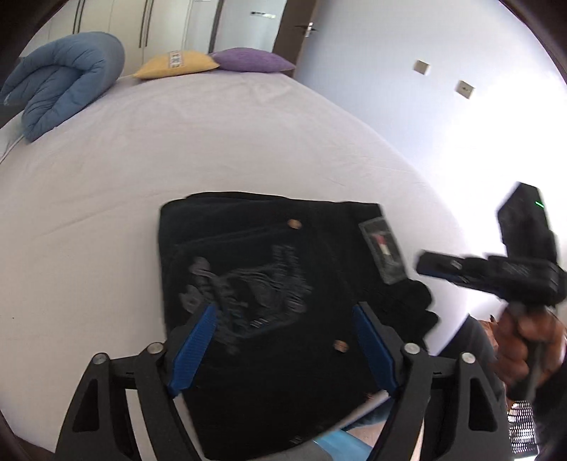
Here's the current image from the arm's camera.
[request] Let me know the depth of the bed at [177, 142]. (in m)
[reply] About 0.387 m.
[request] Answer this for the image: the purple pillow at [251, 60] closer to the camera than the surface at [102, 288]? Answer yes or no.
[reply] No.
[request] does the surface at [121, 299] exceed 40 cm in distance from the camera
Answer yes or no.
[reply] No.
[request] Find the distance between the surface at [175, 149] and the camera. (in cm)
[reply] About 37.2 cm.
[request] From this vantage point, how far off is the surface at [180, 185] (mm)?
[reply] About 321 mm.
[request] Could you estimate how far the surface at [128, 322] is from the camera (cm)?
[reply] About 18.2 cm.
